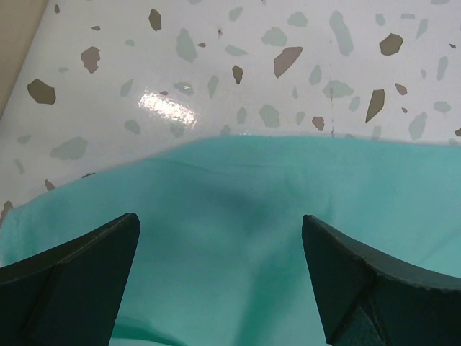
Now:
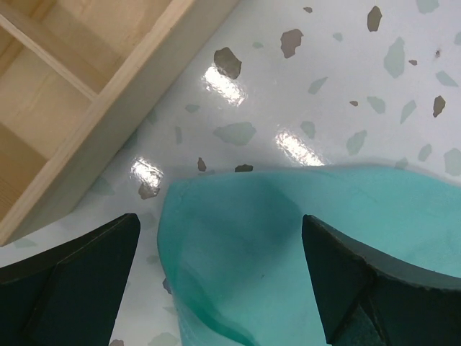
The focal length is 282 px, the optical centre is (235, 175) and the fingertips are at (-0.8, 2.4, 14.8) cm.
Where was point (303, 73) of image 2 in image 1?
[111, 81]
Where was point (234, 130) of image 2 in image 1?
[68, 147]
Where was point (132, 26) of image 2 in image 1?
out of view
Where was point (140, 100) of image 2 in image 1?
out of view
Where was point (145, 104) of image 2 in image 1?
out of view
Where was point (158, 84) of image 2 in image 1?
out of view
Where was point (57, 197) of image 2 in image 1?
out of view
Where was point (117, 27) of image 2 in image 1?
out of view
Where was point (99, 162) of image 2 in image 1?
out of view
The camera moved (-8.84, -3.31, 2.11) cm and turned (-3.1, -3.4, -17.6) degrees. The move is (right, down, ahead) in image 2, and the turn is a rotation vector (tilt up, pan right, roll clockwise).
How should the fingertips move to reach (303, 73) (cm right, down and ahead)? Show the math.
Same point in image 1: (111, 81)
Lens distortion: small
Without the rotation = (111, 81) rotated by (3.1, 3.4, 17.6) degrees = (164, 35)
Shift in x = 164 - 303 = -139 px
Pixels from centre = 164 - 235 = -71 px
Depth = (focal length * move right - pixels from centre * move ahead) / shift = (282 * (-8.84) - (-71) * 2.11) / (-139) = (-2492.88 - (-149.81)) / (-139) = -2343.07 / (-139) = 16.9 cm
Right of the camera = (x - centre x) * depth / focal length = (303 - 235) * 16.9 / 282 = 4.1 cm
Down from the camera = (y - centre y) * depth / focal length = (73 - 175) * 16.9 / 282 = -6.1 cm
From the fingertips = (right, down, depth) - fingertips = (4.1, -6.1, 16.9) - (-0.8, 2.4, 14.8) = (4.9, -8.5, 2.1) cm
Between the fingers? no
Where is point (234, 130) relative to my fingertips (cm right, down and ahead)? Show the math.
Same point in image 1: (68, 147)
Lens distortion: small
Without the rotation = (68, 147) rotated by (3.1, 3.4, 17.6) degrees = (106, 87)
Shift in x = 106 - 234 = -128 px
Pixels from centre = 106 - 235 = -129 px
Depth = (focal length * move right - pixels from centre * move ahead) / shift = (282 * (-8.84) - (-129) * 2.11) / (-128) = (-2492.88 - (-272.19)) / (-128) = -2220.69 / (-128) = 17.3 cm
Right of the camera = (x - centre x) * depth / focal length = (234 - 235) * 17.3 / 282 = -0.1 cm
Down from the camera = (y - centre y) * depth / focal length = (130 - 175) * 17.3 / 282 = -2.8 cm
From the fingertips = (right, down, depth) - fingertips = (-0.1, -2.8, 17.3) - (-0.8, 2.4, 14.8) = (0.7, -5.2, 2.5) cm
Between the fingers? no
